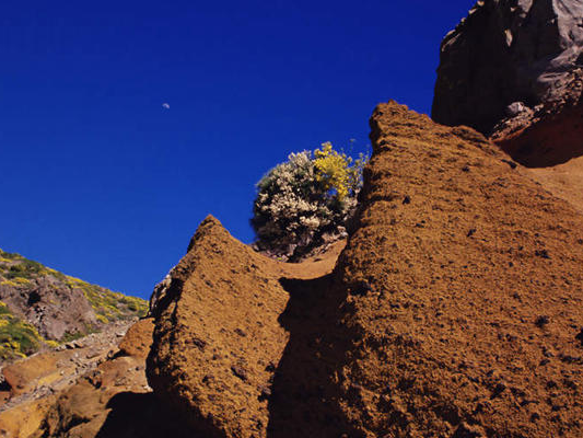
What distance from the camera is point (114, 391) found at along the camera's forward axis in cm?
691

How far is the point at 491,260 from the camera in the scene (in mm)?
4775

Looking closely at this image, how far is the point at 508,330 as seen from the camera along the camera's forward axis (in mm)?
3997

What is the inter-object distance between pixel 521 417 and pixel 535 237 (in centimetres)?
234

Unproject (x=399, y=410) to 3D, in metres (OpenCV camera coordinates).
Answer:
(0.88, 1.54, 3.65)

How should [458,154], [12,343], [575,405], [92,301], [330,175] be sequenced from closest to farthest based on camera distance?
[575,405] < [458,154] < [330,175] < [12,343] < [92,301]

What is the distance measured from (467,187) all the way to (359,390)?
3.10 meters

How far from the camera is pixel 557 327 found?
12.9 feet

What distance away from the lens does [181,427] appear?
4.93 meters

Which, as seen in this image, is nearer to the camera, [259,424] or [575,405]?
[575,405]

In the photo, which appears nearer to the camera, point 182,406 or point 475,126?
point 182,406

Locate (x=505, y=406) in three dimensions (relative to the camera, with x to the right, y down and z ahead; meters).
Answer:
(1.63, 1.43, 3.40)

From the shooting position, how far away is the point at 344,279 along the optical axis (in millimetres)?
4942

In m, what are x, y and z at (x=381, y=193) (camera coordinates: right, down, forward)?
(1.15, -0.32, 5.77)

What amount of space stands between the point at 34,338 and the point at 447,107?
26.6 meters

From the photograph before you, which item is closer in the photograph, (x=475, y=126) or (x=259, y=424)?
(x=259, y=424)

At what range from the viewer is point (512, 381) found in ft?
11.6

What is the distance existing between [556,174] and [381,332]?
11305 millimetres

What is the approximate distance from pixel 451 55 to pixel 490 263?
72.9 ft

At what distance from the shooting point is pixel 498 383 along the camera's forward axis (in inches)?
140

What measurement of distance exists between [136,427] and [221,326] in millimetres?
1764

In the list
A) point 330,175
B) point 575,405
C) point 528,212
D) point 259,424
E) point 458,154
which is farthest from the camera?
point 330,175

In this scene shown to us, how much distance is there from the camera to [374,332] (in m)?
4.17
